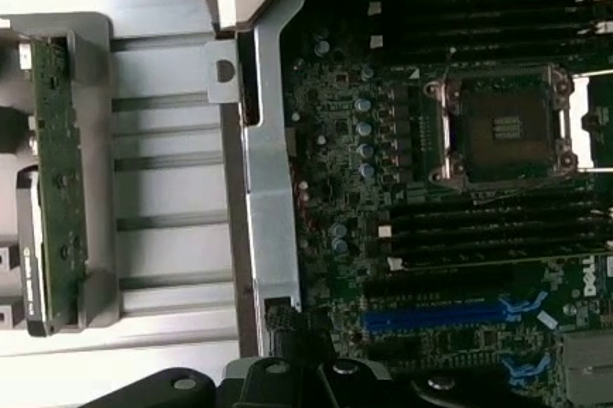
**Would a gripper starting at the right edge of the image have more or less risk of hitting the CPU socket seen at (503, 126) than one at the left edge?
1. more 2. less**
1

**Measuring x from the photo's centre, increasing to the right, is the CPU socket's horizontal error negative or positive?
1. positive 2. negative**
1

